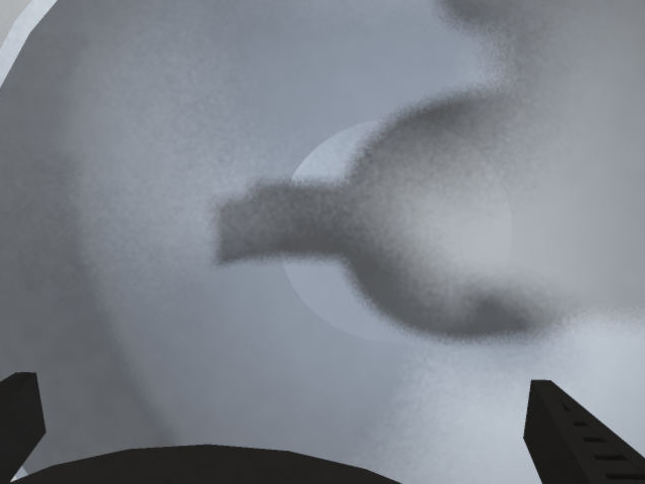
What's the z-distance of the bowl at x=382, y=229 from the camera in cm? 19.1cm
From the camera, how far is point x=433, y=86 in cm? 17.3cm
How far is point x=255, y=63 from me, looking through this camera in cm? 16.2cm
